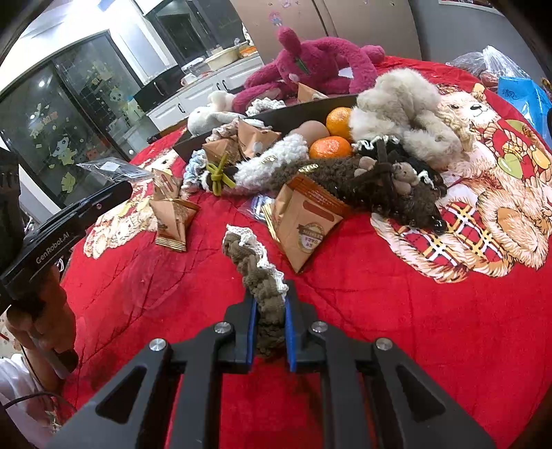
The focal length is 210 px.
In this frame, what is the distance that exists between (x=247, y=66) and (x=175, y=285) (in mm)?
1669

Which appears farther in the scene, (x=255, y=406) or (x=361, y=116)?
(x=361, y=116)

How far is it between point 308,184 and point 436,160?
9.4 cm

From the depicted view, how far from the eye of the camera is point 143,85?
1.60 metres

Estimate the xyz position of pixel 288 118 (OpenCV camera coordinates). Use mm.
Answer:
(21, -128, 220)

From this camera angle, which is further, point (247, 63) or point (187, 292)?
point (247, 63)

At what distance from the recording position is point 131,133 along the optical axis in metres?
1.70

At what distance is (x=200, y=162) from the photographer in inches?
9.11

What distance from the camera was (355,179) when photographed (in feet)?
0.41

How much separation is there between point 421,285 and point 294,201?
0.09 metres

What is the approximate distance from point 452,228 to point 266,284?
12.8 centimetres

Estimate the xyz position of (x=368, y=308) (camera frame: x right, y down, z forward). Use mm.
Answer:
(56, 44, 105)

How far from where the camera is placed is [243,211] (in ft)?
0.64

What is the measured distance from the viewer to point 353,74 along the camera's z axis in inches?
7.96

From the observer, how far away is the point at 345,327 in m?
0.10

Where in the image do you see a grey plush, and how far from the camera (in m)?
(404, 111), 0.116 m

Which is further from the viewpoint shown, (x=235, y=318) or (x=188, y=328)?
(x=188, y=328)

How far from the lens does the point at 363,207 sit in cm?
14.1
